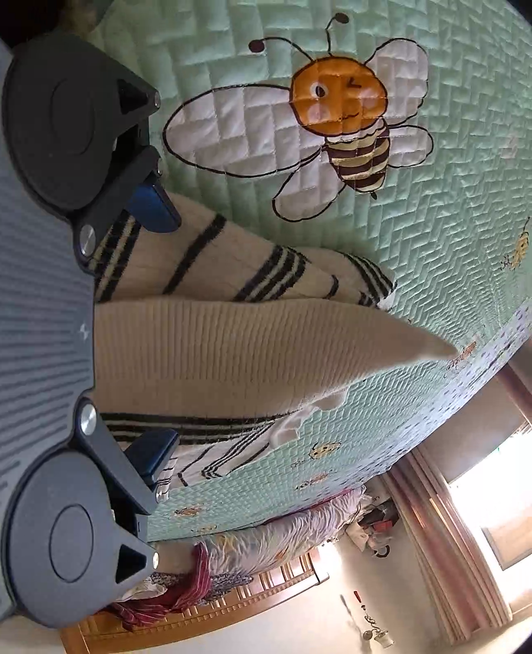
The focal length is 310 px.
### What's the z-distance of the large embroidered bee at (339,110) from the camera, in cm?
About 14.5 centimetres from the camera.

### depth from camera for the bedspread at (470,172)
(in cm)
The depth is 21.6 centimetres.

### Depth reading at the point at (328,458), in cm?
Its depth is about 72.2 centimetres.

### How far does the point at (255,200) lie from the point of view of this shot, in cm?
Estimated at 17.8 centimetres.

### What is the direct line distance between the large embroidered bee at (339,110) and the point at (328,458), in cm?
My estimate is 75.5 centimetres.

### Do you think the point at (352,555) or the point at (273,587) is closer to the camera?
The closer one is the point at (273,587).

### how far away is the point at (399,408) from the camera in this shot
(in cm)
66.4 centimetres, roughly.

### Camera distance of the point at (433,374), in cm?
The camera is 59.6 centimetres from the point at (433,374).

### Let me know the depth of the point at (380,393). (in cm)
About 51.5 centimetres from the camera.

